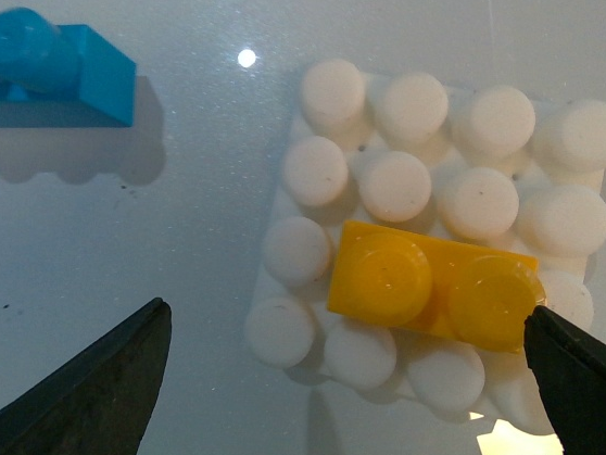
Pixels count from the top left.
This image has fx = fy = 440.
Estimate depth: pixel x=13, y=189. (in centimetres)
21.1 centimetres
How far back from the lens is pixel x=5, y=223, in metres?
0.210 metres
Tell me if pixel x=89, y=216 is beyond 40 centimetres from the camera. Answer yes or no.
No
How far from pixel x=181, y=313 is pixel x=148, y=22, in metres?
0.139 metres
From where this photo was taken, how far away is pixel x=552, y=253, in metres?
0.153 metres
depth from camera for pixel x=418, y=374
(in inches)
6.1 inches
